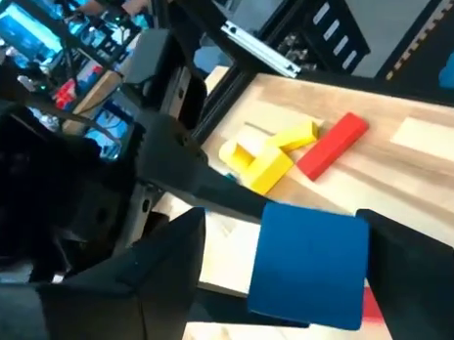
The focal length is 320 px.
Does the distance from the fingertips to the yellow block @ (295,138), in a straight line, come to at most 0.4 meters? yes
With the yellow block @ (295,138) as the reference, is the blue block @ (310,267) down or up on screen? down
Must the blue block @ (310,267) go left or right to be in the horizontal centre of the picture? left
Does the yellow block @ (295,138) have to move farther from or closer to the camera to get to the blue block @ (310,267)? closer
